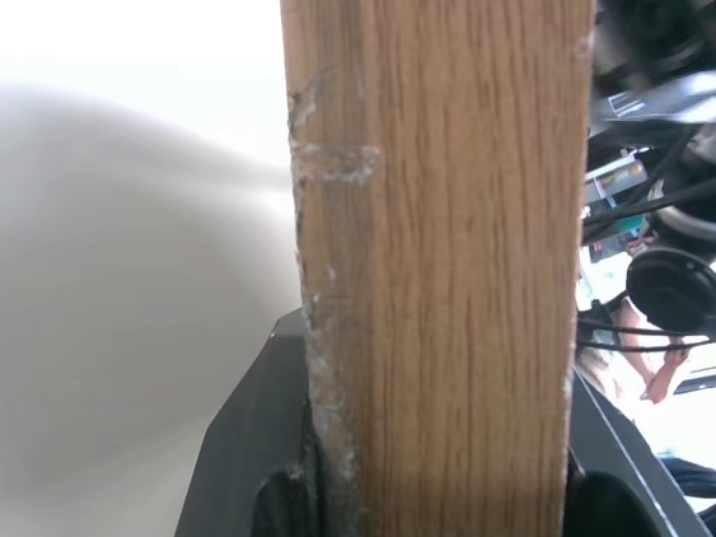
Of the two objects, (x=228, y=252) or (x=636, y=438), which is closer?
(x=636, y=438)

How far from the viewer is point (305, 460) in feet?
0.197

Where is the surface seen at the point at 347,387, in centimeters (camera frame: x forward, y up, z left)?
(5.8, -1.4, 0.1)

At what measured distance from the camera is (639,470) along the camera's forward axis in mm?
61

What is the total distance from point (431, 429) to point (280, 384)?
0.89 inches

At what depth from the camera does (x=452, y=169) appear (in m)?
0.058

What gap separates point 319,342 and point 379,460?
0.052 ft

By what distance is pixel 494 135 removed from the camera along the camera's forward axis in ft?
0.189

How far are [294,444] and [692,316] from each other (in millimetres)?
360

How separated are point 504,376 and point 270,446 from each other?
0.030 meters

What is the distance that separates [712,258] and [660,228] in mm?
36

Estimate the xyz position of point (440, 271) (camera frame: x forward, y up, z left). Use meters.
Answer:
(0.058, 0.000, -0.009)

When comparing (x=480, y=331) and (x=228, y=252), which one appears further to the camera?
(x=228, y=252)

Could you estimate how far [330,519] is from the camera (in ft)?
0.204

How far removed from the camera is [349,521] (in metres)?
0.061

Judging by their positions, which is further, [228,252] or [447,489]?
[228,252]

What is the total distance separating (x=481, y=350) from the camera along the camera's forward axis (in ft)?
0.191

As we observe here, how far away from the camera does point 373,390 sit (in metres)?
0.058

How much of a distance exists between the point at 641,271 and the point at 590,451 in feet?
1.075

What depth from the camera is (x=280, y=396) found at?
0.068 m

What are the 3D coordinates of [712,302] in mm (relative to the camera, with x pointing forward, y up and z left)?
(323, -22, -226)
